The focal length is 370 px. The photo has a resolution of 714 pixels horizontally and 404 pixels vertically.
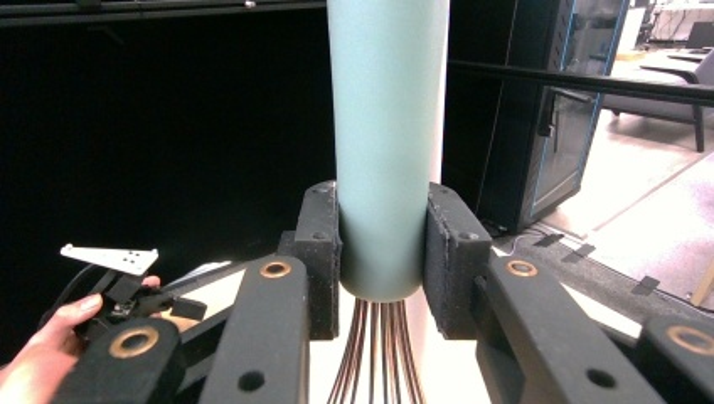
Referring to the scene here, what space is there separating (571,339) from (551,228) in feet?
6.51

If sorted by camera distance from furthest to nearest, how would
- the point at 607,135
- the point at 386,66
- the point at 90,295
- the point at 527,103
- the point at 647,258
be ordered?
the point at 607,135, the point at 647,258, the point at 527,103, the point at 90,295, the point at 386,66

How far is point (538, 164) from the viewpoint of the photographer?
153.4cm

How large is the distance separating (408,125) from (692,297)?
69.88 inches

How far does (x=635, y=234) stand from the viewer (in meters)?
1.70

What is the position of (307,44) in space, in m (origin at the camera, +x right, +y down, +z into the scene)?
(-0.152, -0.494, 1.147)

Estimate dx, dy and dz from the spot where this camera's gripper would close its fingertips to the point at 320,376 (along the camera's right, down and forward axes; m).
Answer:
(-0.047, 0.186, 0.289)

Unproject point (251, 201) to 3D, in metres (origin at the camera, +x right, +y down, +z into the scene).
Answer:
(-0.354, -0.002, 1.245)

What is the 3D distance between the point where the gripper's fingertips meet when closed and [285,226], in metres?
1.28

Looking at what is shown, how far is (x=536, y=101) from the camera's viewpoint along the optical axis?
1349 mm

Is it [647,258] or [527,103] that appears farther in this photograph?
[647,258]

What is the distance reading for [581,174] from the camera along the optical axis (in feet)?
6.45

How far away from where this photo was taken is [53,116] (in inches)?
34.01

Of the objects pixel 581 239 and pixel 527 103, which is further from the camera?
pixel 581 239

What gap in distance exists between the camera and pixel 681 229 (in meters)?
1.72

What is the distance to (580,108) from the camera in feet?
5.37

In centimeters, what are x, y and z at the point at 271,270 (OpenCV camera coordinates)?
(-1.7, 1.4, 7.4)

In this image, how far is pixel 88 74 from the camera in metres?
0.88

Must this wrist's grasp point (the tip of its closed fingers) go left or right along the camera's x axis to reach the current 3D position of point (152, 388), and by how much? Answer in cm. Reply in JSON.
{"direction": "left", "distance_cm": 3.6}

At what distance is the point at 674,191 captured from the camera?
2.04 m

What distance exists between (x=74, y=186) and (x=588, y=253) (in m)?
1.90

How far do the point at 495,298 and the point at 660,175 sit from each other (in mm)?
2815

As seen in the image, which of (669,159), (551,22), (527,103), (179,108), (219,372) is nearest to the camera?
(219,372)

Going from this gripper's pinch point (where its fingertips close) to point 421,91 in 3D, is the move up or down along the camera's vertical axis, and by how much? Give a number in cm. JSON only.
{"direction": "up", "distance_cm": 3.0}

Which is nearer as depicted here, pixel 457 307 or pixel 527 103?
pixel 457 307

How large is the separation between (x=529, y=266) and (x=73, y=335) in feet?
1.42

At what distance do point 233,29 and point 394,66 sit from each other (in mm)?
1095
